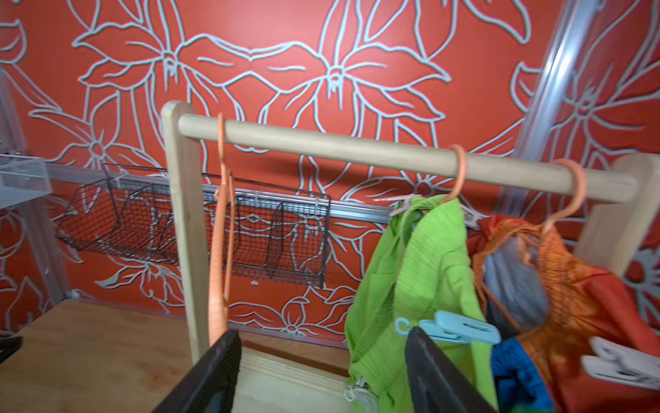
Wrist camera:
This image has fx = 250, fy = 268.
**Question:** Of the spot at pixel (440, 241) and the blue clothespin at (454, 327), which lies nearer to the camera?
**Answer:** blue clothespin at (454, 327)

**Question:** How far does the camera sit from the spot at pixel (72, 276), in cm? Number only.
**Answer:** 75.9

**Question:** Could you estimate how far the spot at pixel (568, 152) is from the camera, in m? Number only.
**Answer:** 0.473

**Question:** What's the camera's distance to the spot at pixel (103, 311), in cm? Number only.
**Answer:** 72.6

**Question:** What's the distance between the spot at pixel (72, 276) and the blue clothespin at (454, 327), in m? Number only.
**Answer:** 1.082

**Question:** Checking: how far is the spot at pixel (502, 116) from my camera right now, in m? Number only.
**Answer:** 0.490

